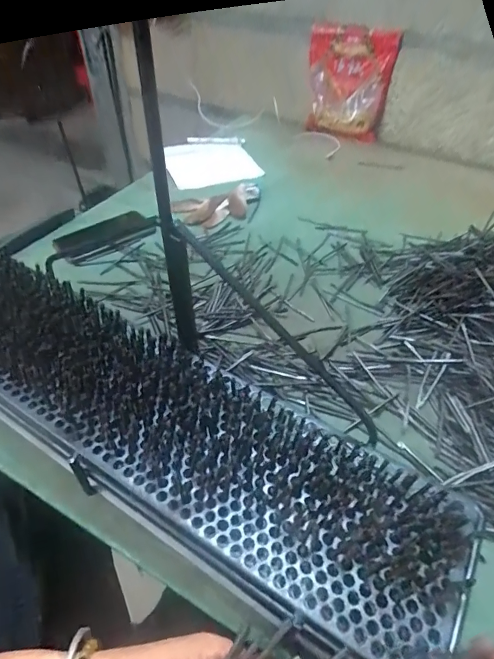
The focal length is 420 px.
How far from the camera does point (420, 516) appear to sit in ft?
1.030

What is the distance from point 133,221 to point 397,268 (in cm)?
45.2

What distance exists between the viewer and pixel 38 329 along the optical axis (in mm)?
400

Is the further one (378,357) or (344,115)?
(344,115)

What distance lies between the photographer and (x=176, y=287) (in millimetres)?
372

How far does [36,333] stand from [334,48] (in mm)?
993

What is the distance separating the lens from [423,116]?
1011mm

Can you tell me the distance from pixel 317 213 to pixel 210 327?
0.487 metres

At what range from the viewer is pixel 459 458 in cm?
45.1

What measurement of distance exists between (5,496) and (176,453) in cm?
29.4

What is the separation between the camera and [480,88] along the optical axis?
3.063 ft

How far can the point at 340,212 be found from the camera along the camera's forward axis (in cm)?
94.9

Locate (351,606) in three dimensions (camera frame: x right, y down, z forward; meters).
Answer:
(0.070, 0.185, 0.278)

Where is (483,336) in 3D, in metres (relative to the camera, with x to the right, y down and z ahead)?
(0.313, 0.010, 0.550)

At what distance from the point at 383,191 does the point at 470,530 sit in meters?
0.775

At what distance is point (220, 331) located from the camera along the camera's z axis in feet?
1.861

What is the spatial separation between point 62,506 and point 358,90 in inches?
42.37

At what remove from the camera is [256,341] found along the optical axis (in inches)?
22.07

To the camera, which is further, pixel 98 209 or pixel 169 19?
pixel 169 19

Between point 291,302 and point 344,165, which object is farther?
point 344,165

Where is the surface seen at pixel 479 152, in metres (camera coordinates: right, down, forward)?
(0.568, -0.434, 1.018)

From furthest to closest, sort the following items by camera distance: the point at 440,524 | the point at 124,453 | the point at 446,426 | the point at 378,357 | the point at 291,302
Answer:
the point at 291,302 > the point at 378,357 > the point at 446,426 > the point at 124,453 > the point at 440,524

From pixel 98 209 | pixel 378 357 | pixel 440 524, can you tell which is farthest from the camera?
pixel 98 209
